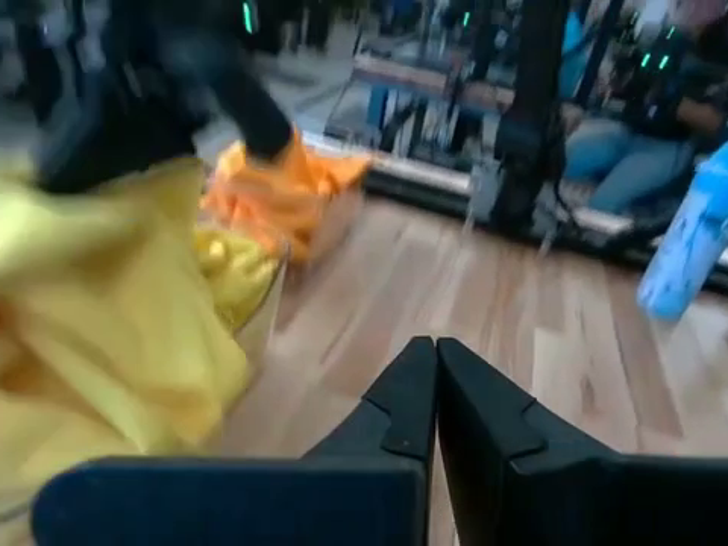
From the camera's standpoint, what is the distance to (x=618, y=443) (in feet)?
1.27

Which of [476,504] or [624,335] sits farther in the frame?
[624,335]

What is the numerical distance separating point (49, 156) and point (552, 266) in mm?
558

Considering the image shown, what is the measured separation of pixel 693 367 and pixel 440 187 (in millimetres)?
420

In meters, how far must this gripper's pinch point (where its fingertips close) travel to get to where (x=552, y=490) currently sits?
0.06

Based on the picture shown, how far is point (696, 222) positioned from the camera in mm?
499

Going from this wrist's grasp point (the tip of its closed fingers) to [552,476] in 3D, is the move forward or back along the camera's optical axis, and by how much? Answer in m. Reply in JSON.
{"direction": "back", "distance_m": 0.059}

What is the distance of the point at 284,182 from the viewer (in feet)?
1.61

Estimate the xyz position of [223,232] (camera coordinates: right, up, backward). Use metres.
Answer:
(-0.101, 0.029, -0.361)

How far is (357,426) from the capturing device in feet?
0.22

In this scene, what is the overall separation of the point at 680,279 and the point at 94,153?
56.9 cm

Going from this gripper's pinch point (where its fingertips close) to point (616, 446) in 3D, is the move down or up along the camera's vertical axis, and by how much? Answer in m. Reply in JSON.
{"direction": "down", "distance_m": 0.121}

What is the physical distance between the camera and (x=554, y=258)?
65.0 centimetres

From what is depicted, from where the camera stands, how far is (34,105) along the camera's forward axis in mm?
2926

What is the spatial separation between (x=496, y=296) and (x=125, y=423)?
0.42 meters

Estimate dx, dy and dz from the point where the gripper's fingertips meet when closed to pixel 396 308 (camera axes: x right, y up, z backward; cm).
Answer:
(1.7, -1.6, -39.1)

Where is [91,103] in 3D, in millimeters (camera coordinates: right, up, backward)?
(-120, 75, -224)

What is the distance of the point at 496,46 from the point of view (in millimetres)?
1698

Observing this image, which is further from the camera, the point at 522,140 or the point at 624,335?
the point at 522,140

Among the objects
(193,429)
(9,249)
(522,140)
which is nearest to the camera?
(9,249)

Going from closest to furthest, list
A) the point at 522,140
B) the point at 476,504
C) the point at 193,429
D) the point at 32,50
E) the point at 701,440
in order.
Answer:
the point at 476,504
the point at 193,429
the point at 701,440
the point at 522,140
the point at 32,50

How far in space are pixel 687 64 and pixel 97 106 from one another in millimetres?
1931

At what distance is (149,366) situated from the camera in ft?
0.75

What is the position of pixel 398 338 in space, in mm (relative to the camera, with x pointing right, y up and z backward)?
(32, -62, -460)

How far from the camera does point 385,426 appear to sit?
2.58 inches

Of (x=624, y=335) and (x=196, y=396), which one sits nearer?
(x=196, y=396)

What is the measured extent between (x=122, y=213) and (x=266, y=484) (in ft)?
0.74
